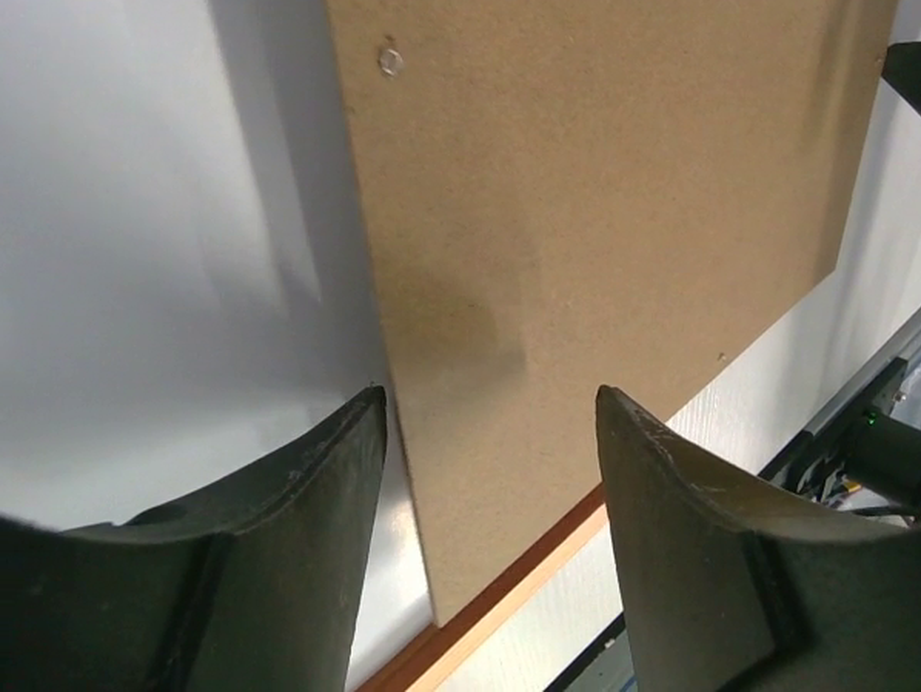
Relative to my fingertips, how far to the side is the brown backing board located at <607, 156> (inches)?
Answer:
Probably 1.3 inches right.
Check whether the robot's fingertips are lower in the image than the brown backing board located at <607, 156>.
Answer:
Yes.
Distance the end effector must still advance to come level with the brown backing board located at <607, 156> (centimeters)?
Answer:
Roughly 6.8 centimeters.
